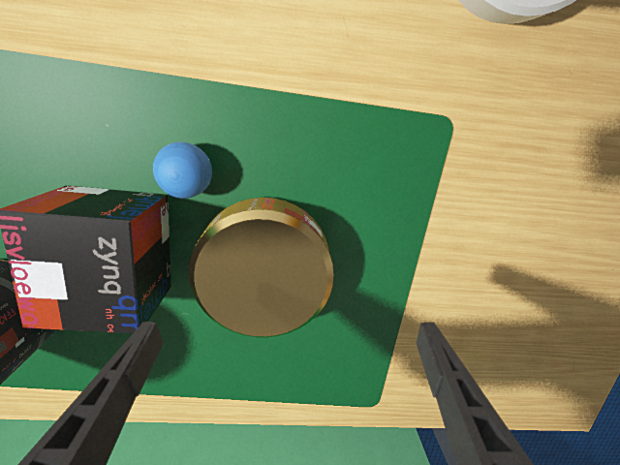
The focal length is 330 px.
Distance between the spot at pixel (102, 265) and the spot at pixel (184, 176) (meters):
0.060
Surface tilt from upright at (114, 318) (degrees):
90
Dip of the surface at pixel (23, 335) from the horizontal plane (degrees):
90
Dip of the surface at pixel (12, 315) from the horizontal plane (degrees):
90
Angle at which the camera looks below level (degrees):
69
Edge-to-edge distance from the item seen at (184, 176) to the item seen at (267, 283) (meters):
0.017
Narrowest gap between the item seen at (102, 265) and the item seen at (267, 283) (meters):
0.021
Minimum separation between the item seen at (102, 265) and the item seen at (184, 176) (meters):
0.008
